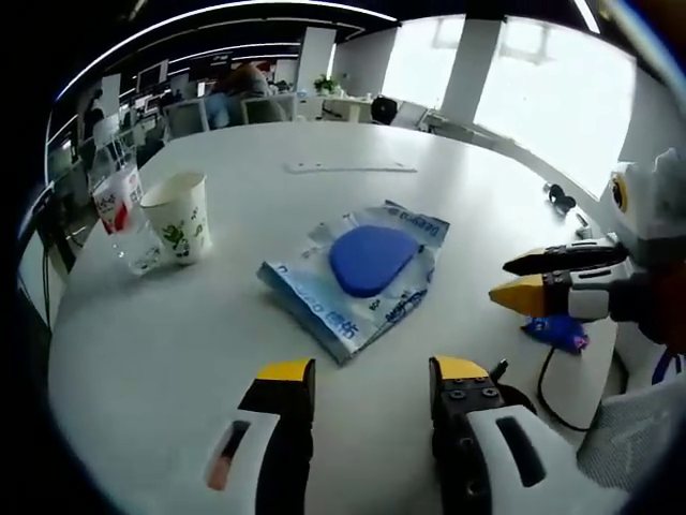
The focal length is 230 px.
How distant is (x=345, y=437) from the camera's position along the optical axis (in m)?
0.12

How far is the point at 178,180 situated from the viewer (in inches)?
6.68

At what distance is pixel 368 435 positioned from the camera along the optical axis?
0.396 ft

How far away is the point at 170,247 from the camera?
6.48 inches

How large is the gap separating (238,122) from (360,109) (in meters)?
2.41

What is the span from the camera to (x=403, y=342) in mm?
179

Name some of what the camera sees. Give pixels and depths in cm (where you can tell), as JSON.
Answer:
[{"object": "thin pale strip", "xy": [352, 167], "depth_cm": 43.3}, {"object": "paper cup", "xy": [181, 218], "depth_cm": 15.3}, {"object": "small blue wrapper", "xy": [555, 332]}, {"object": "water bottle", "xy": [117, 204]}, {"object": "white round table", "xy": [213, 343], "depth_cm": 14.3}, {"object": "black cable", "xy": [539, 388]}]

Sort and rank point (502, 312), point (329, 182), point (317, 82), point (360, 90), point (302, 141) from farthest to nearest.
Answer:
point (360, 90)
point (317, 82)
point (302, 141)
point (329, 182)
point (502, 312)

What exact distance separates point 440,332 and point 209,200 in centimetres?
35.9

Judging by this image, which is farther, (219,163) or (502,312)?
(219,163)

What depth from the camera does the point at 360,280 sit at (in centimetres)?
20.5

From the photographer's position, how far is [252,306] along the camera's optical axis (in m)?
0.18

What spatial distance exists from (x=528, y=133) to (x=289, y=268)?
2.71 m

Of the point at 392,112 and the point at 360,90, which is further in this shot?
the point at 360,90

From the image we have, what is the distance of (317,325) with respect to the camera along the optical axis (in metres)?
0.16

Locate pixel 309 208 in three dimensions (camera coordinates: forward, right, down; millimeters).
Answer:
(298, -76, -76)

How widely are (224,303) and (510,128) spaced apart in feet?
9.41

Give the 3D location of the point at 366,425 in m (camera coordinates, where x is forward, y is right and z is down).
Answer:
(0.126, 0.001, 0.109)
